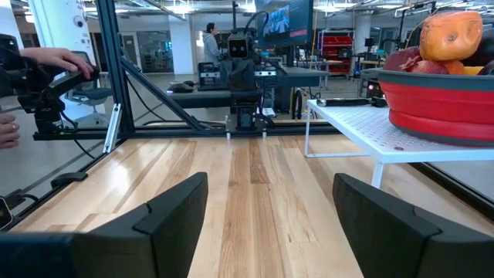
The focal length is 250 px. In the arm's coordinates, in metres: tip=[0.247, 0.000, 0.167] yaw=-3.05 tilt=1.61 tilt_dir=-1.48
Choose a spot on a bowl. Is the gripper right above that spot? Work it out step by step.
Bowl: pixel (441, 103)
Where the gripper would land: below the image
Gap right in the image ≈ 0.202 m
Gap up in the image ≈ 0.173 m
Image right, in the arm's axes = (cos(yaw), sin(yaw)) = (cos(-3.05), sin(-3.05)) = (-0.996, -0.091)
Image up, in the arm's axes = (-sin(yaw), cos(yaw)) = (0.091, -0.996)
Move = gap right × image right + gap up × image up = 0.202 × (-0.996, -0.091) + 0.173 × (0.091, -0.996) = (-0.185, -0.191) m
Goal = tip + move = (0.247, 0.000) + (-0.185, -0.191) = (0.062, -0.191) m
Length of the move = √((-0.185)² + (-0.191)²) = 0.266 m
Lined up (within 0.02 m)? 0.266 ≥ 0.02, so no
